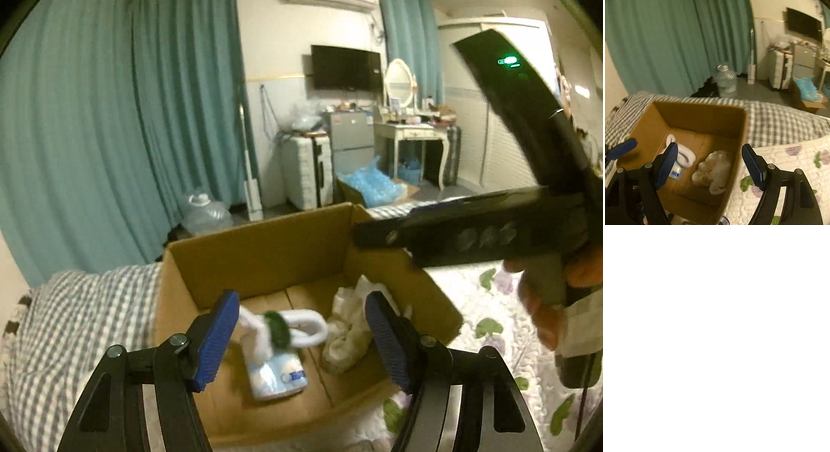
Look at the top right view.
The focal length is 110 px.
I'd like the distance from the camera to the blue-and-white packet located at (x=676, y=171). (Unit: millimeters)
193mm

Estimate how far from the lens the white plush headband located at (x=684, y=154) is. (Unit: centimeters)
20.6cm

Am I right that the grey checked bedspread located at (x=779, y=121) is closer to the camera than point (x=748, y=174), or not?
no

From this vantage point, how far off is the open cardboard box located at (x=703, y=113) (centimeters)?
21.6cm

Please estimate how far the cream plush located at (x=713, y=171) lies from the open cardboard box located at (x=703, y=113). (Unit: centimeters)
11.4cm

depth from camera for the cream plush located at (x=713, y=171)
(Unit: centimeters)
16.6cm

